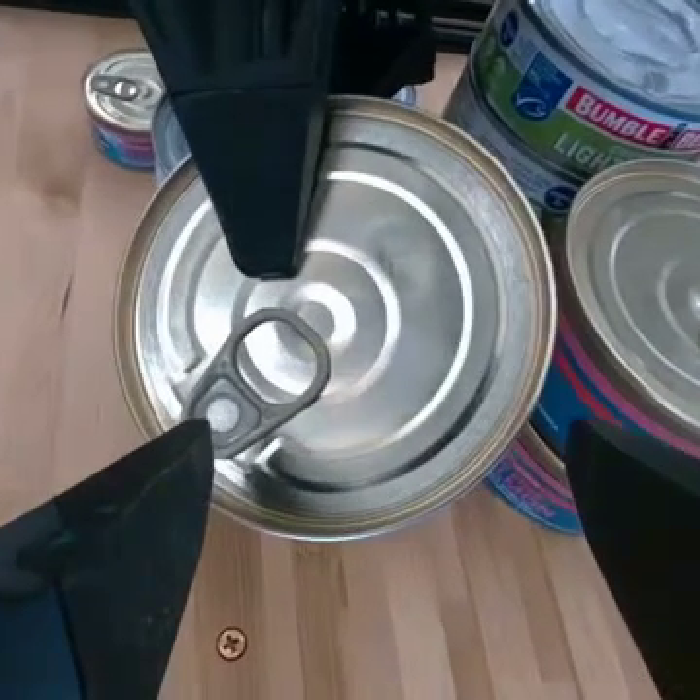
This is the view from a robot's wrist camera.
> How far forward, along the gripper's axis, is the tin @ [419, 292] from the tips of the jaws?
2.5 cm ahead.
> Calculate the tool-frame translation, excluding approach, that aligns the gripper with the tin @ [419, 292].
It's 0.9 cm right and 2.3 cm up.
